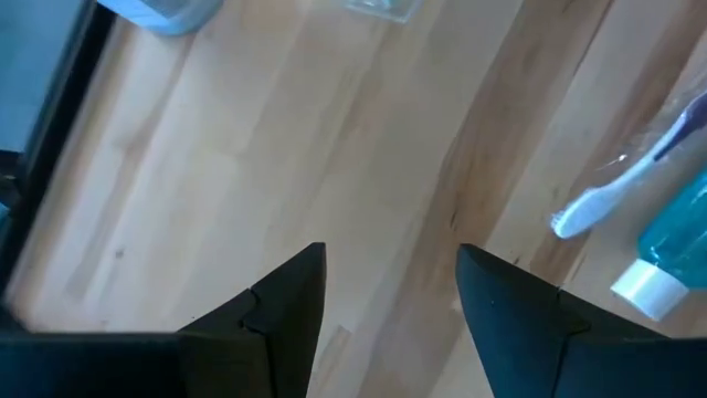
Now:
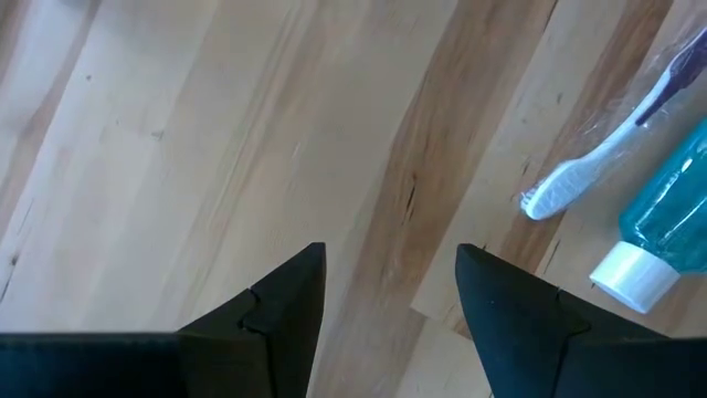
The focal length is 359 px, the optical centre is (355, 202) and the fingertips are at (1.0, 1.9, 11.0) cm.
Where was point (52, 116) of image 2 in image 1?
[151, 137]
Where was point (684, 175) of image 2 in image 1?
[695, 205]
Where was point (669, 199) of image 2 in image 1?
[682, 225]
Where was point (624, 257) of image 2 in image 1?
[641, 272]
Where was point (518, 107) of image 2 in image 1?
[550, 139]
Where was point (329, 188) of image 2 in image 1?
[384, 202]
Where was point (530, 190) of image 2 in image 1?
[559, 212]
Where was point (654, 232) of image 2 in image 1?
[667, 253]
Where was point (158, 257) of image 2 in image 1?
[237, 258]
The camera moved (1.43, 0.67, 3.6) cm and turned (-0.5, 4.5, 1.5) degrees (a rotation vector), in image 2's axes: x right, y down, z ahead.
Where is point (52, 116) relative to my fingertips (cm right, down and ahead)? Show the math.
In image 1: (151, 137)
Lens distortion: small
Corrected for the turn = (151, 137) rotated by (0.5, -4.5, -1.5) degrees = (110, 136)
Parallax in x = 110 - 52 = 58 px
Pixels from centre = 110 - 355 = -245 px
Depth = (focal length * move right - pixels from centre * move ahead) / parallax = (359 * 1.43 - (-245) * 3.6) / 58 = (513.37 - (-882)) / 58 = 1395.37 / 58 = 24.1 cm
Right of the camera ~ -20.7 cm
Down from the camera ~ -5.8 cm
From the fingertips = (right, down, depth) - fingertips = (-20.7, -5.8, 24.1) - (1.0, 1.9, 11.0) = (-21.7, -7.7, 13.1) cm
Would closing now pinch that exact spot? no
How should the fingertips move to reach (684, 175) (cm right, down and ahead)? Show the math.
In image 1: (695, 205)
Lens distortion: small
Corrected for the turn = (695, 205) rotated by (0.5, -4.5, -1.5) degrees = (645, 194)
Parallax in x = 645 - 684 = -39 px
Pixels from centre = 645 - 355 = 290 px
Depth = (focal length * move right - pixels from centre * move ahead) / parallax = (359 * 1.43 - 290 * 3.6) / (-39) = (513.37 - 1044) / (-39) = -530.63 / (-39) = 13.6 cm
Right of the camera = (x - centre x) * depth / focal length = (684 - 355) * 13.6 / 359 = 12.5 cm
Down from the camera = (y - centre y) * depth / focal length = (175 - 202) * 13.6 / 359 = -1.0 cm
From the fingertips = (right, down, depth) - fingertips = (12.5, -1.0, 13.6) - (1.0, 1.9, 11.0) = (11.5, -2.9, 2.6) cm
Would closing now pinch that exact spot? no
